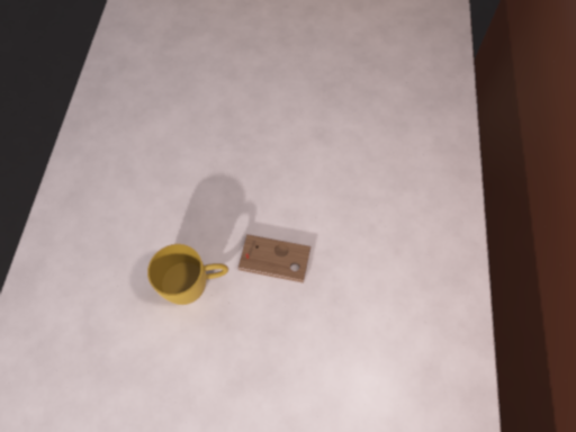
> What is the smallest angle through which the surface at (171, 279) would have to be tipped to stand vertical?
90 degrees
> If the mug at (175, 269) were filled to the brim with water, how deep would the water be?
6.7 cm
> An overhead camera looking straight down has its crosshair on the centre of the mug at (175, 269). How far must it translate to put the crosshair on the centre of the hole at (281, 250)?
17.9 cm
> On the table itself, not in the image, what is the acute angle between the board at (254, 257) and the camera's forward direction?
76 degrees
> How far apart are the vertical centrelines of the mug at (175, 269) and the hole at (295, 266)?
19.6 cm
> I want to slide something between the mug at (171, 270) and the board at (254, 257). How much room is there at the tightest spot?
2.4 cm
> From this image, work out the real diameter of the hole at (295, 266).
1.7 cm
